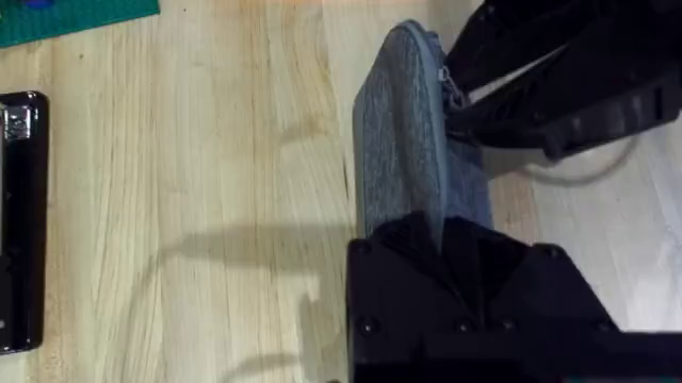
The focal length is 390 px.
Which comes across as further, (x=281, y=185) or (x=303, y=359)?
(x=281, y=185)

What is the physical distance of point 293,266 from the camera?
0.275 metres

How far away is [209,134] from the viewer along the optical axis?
293 millimetres

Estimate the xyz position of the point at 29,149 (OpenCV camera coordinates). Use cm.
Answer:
(-22.2, -3.3, 27.9)

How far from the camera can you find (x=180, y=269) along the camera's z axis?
27.4cm

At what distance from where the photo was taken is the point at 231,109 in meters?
0.298

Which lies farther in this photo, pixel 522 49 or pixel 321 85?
pixel 321 85

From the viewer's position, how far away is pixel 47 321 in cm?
26.6

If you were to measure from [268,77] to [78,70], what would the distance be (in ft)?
0.486

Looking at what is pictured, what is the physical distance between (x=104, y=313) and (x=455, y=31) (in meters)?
0.336

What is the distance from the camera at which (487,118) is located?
0.626ft

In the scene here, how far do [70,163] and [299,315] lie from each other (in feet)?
0.669

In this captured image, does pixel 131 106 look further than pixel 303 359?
Yes

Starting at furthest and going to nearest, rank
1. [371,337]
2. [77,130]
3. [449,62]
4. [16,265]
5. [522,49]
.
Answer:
1. [77,130]
2. [16,265]
3. [449,62]
4. [522,49]
5. [371,337]

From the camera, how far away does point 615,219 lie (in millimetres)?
283

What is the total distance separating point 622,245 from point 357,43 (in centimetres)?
24.9

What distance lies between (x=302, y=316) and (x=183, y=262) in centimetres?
9.2

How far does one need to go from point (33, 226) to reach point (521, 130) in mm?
315

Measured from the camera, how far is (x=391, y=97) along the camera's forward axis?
232 mm

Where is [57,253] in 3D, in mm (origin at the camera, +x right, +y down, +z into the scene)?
(-199, 41, 275)

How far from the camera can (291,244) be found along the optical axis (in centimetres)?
27.8

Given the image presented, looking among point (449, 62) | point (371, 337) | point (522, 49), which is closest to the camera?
point (371, 337)

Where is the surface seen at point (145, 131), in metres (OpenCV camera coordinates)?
(-0.146, -0.049, 0.294)
